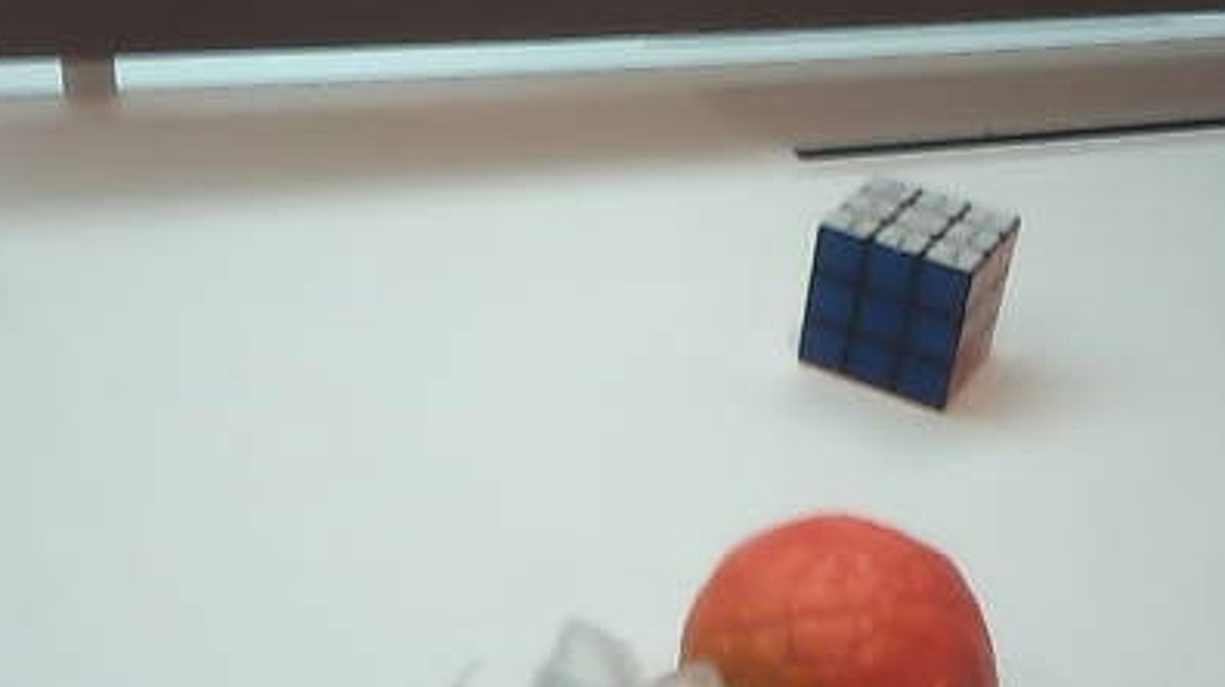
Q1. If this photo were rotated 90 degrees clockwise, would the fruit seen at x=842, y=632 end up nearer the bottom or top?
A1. Bottom.

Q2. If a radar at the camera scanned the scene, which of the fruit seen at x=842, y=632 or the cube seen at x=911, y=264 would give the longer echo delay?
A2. The cube.

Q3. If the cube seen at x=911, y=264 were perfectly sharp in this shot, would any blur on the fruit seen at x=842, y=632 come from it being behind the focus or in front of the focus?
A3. In front of the focus.

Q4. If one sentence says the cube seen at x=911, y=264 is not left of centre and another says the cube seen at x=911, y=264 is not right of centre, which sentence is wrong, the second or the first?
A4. The second.

